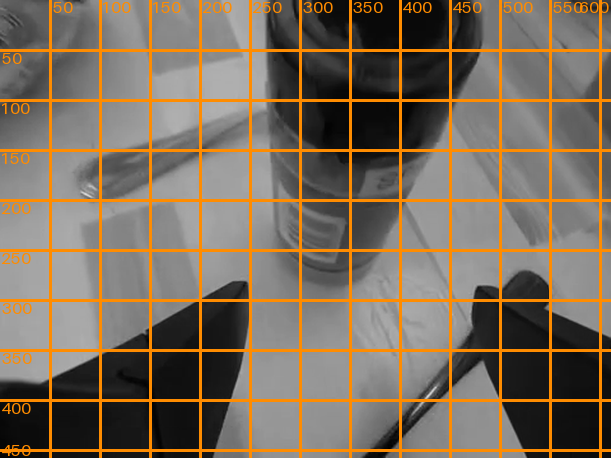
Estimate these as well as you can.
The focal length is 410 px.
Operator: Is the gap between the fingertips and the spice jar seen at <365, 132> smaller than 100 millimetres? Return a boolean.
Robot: True
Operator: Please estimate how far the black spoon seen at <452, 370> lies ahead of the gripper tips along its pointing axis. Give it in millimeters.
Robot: 29 millimetres
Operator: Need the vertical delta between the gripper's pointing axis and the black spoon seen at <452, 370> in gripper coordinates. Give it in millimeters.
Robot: 47 millimetres down
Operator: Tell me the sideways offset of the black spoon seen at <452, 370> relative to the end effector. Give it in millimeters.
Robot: 36 millimetres to the right
